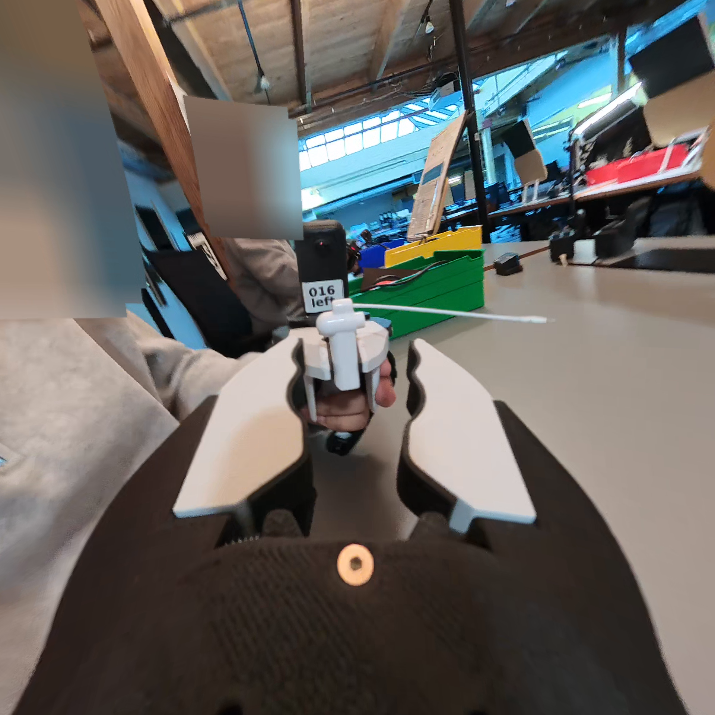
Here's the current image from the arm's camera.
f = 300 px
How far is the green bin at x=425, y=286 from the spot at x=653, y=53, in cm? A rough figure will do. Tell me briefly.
My estimate is 188 cm.
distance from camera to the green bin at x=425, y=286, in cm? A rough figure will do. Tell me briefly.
52 cm from the camera.
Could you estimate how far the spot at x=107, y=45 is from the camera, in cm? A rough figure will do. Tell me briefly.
I'd estimate 293 cm.
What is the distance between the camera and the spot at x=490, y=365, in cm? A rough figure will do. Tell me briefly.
37 cm, roughly.
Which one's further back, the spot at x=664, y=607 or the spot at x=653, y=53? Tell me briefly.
My answer is the spot at x=653, y=53.
